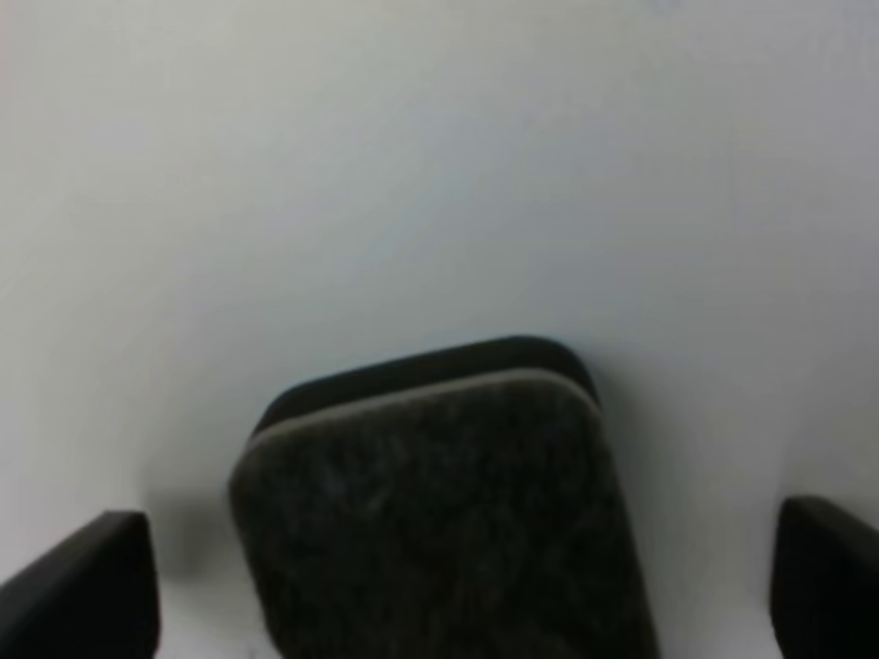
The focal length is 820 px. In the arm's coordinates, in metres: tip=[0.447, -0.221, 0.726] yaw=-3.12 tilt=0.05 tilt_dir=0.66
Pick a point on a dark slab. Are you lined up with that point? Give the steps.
Dark slab: at (440, 510)
Going straight down, the gripper lands at: (469, 548)
Error right in the image ≈ -0.004 m
Error up in the image ≈ 0.017 m
Image right, in the arm's axes = (cos(yaw), sin(yaw)) = (cos(-3.12), sin(-3.12)) = (-1.000, -0.022)
Image up, in the arm's axes = (-sin(yaw), cos(yaw)) = (0.022, -1.000)
Move = error right · image right + error up · image up = -0.004 · (-1.000, -0.022) + 0.017 · (0.022, -1.000) = (0.004, -0.017) m
Target = tip + move = (0.447, -0.221) + (0.004, -0.017) = (0.451, -0.238) m
Distance to move = √(0.004² + (-0.017)²) = 0.017 m
Lined up (within 0.02 m)? 0.017 < 0.02, so yes
